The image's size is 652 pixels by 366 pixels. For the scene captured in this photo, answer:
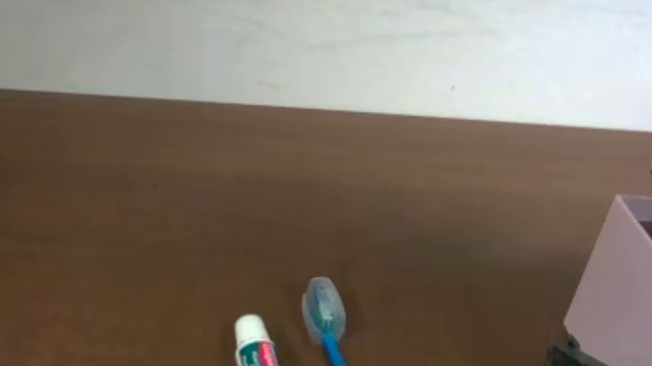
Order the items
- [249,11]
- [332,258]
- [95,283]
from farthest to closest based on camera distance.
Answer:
[249,11]
[332,258]
[95,283]

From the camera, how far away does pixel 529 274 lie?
0.414m

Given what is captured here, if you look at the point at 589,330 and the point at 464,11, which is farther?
the point at 464,11

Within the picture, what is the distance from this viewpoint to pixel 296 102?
2.058ft

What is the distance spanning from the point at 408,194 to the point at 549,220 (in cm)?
10.8

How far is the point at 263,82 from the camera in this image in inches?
24.24

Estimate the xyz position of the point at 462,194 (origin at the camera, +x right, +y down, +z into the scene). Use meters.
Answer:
(0.111, 0.010, 0.502)

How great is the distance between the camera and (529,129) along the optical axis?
63.0 centimetres

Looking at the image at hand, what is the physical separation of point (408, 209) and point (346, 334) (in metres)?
0.153

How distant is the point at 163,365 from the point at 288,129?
12.44 inches

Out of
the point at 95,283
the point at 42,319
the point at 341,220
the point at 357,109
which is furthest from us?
the point at 357,109

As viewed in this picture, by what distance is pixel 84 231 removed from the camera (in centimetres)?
40.4

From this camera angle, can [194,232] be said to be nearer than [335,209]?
Yes

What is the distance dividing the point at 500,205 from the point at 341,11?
0.241m

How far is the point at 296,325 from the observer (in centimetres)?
34.9

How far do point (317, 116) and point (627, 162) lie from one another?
295 millimetres

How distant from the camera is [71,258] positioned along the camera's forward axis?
0.377m

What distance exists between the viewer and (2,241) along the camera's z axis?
1.260 feet

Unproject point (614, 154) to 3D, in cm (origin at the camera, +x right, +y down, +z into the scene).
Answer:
(27.3, -2.7, 59.4)

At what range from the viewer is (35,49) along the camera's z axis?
1.941ft

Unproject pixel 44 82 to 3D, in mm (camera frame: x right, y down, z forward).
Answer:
(-308, -110, 611)

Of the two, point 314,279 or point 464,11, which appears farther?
point 464,11

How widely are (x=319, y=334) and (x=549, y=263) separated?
0.189 meters
